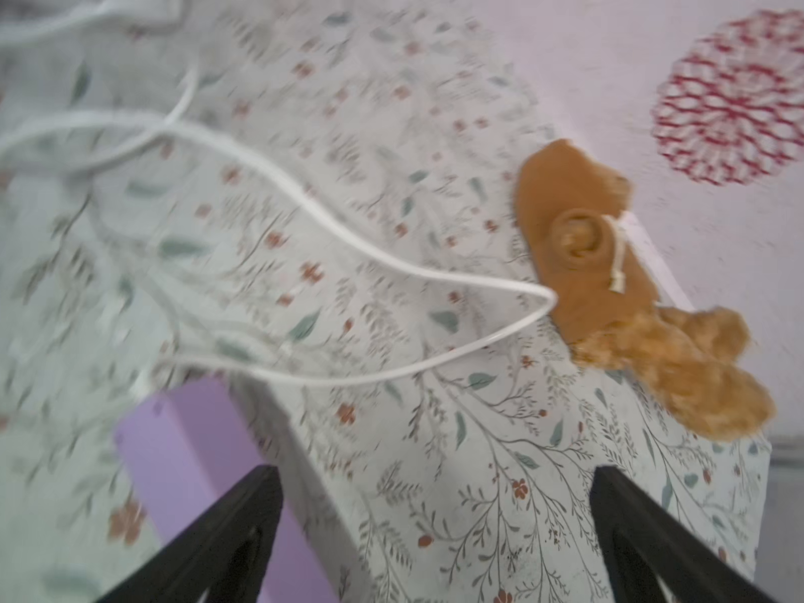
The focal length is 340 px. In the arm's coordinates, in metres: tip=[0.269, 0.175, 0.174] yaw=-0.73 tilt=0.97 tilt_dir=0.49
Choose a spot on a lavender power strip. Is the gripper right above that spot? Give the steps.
Lavender power strip: pixel (187, 448)
Spot straight below the gripper: (328, 469)
Gap right in the image ≈ -0.075 m
Gap up in the image ≈ 0.009 m
Image right, in the arm's axes = (cos(yaw), sin(yaw)) = (cos(-0.73), sin(-0.73)) = (0.745, -0.667)
Image up, in the arm's axes = (-sin(yaw), cos(yaw)) = (0.667, 0.745)
Move = gap right × image right + gap up × image up = -0.075 × (0.745, -0.667) + 0.009 × (0.667, 0.745) = (-0.050, 0.057) m
New position = tip + move = (0.269, 0.175) + (-0.050, 0.057) = (0.219, 0.232) m
Distance to move = √((-0.050)² + 0.057²) = 0.076 m
Lined up (within 0.02 m)? 0.076 ≥ 0.02, so no
